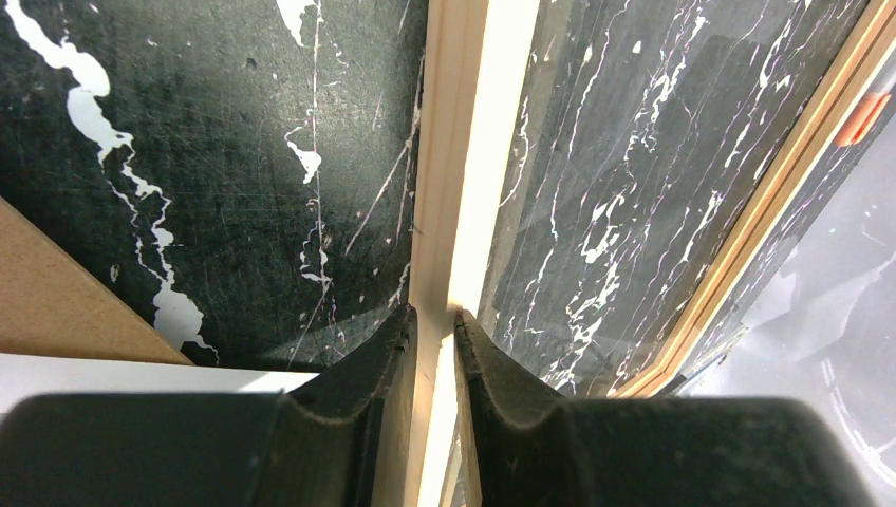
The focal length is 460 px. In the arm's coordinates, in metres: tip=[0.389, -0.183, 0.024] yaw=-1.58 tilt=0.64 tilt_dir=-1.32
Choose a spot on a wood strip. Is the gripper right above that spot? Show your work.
Wood strip: pixel (863, 55)
Going straight down, the gripper lands at: (432, 312)
Error right in the picture: about 0.348 m
Error up in the picture: about 0.017 m
Picture right, in the arm's axes = (cos(yaw), sin(yaw)) = (cos(-1.58), sin(-1.58)) = (-0.009, -1.000)
Picture up, in the arm's axes = (-sin(yaw), cos(yaw)) = (1.000, -0.009)
Move = error right * picture right + error up * picture up = 0.348 * (-0.009, -1.000) + 0.017 * (1.000, -0.009) = (0.014, -0.348) m
Goal = tip + move = (0.389, -0.183) + (0.014, -0.348) = (0.403, -0.531) m
Length of the move = sqrt(0.014^2 + (-0.348)^2) = 0.348 m
Lined up (within 0.02 m)? 0.348 >= 0.02, so no
